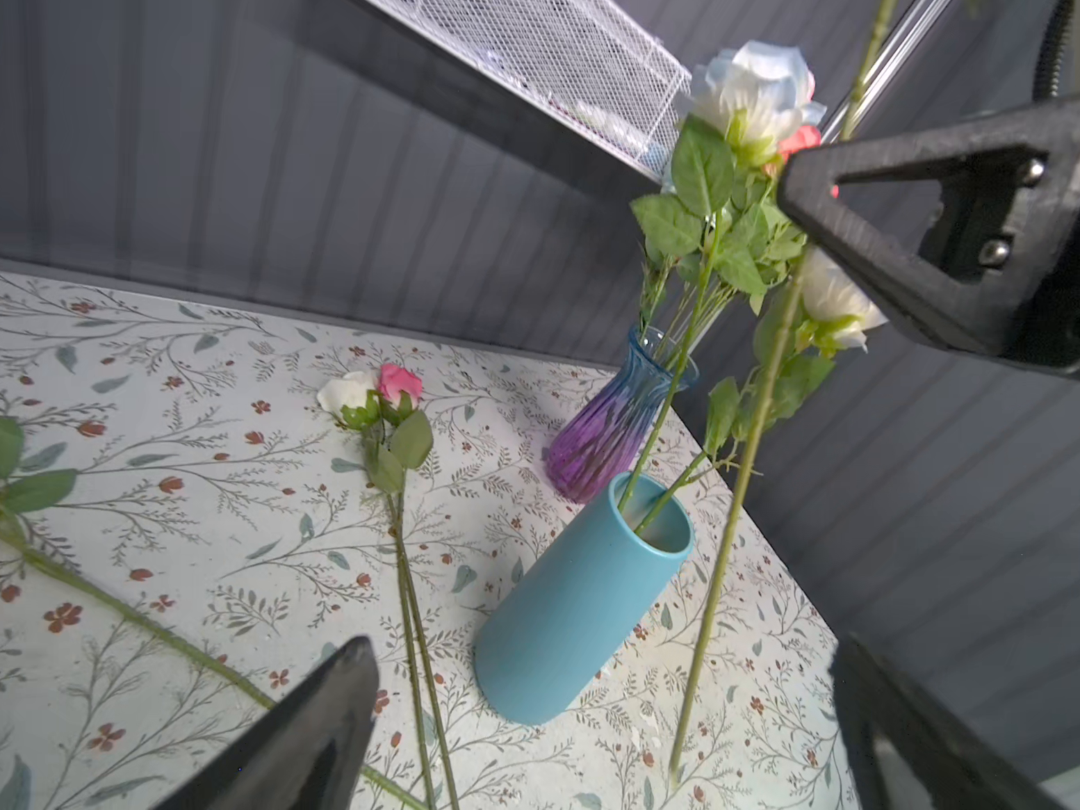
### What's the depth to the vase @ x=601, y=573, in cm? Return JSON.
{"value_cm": 31.5}

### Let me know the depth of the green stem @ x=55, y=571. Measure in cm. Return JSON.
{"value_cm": 30.2}

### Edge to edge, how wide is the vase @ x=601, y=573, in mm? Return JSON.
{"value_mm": 83}

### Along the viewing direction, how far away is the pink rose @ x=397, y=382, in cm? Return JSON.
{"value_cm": 53.6}

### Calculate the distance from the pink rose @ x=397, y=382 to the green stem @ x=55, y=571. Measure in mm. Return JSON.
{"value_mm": 288}

